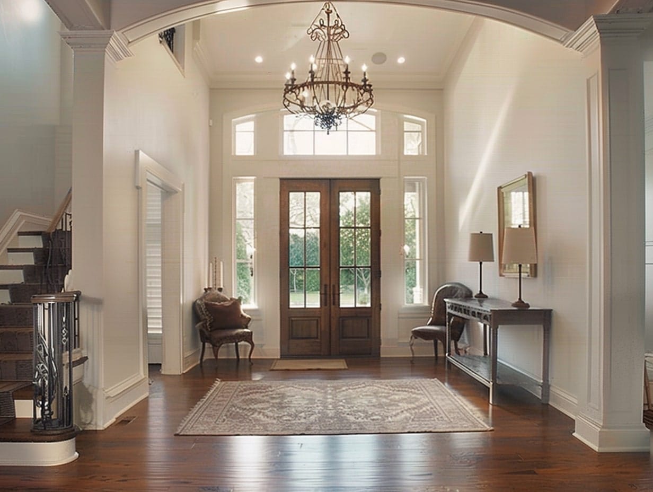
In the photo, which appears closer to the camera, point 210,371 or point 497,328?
point 497,328

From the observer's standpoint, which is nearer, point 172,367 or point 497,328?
point 497,328

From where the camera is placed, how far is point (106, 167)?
452 cm

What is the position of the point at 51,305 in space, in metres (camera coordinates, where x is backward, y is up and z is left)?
(-3.84, -0.39, 1.82)

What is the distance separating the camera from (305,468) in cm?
354

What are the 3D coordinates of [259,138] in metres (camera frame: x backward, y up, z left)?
(-8.41, 1.55, 0.96)

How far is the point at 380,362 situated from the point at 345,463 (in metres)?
4.09

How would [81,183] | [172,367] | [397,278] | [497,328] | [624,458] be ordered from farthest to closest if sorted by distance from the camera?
[397,278]
[172,367]
[497,328]
[81,183]
[624,458]

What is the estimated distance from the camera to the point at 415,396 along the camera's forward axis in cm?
553

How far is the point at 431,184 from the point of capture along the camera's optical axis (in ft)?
27.6

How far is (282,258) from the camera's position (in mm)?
8312

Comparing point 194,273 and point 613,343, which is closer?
point 613,343

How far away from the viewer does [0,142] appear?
243 inches

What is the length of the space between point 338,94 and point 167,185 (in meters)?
2.09

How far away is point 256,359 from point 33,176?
3624 mm

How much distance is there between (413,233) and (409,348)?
166 centimetres

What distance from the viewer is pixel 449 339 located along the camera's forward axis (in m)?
7.01

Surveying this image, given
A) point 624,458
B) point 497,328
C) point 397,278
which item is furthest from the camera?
point 397,278

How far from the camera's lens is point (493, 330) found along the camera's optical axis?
16.9 ft

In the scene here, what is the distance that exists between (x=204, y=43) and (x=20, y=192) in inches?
115

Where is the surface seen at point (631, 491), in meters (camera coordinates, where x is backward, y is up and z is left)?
(-3.15, -1.33, -1.65)

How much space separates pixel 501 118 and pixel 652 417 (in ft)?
11.3

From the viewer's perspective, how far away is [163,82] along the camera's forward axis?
616cm
